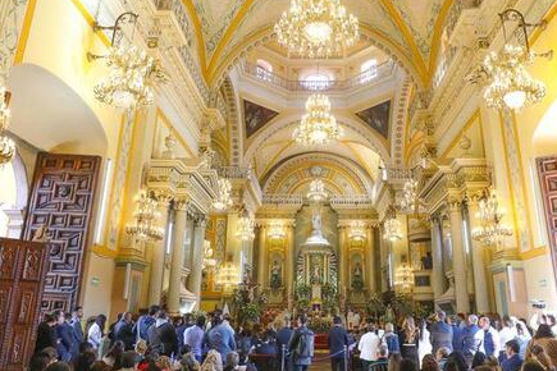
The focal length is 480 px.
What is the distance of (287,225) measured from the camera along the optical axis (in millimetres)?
25895

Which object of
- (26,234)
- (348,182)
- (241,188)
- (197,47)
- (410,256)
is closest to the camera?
(26,234)

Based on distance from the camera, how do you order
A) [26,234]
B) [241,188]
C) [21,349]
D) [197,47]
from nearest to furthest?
1. [21,349]
2. [26,234]
3. [197,47]
4. [241,188]

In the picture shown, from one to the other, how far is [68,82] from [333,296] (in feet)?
61.7

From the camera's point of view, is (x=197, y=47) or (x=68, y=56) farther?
(x=197, y=47)

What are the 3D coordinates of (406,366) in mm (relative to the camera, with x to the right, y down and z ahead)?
(1167, 1630, 4354)

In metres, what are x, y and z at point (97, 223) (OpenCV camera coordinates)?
(-2.89, 0.59, 7.99)

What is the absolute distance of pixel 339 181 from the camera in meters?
27.8

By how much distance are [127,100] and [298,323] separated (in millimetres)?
4771

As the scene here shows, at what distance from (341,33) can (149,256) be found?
220 inches

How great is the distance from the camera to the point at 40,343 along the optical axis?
6140mm

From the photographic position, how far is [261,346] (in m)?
9.31

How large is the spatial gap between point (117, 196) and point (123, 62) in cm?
249

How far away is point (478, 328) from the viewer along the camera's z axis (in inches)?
284

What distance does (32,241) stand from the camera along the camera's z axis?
6527 mm

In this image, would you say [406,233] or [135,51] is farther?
[406,233]

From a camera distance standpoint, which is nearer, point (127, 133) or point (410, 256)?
point (127, 133)

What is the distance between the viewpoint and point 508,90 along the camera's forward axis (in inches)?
260

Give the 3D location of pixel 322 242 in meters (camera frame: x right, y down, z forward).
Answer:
(2.35, 2.95, 25.24)

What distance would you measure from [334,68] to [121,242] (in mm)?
14340

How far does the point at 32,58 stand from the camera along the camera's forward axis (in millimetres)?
6230

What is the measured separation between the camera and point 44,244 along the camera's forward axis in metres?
6.59

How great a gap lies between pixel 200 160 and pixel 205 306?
812 cm
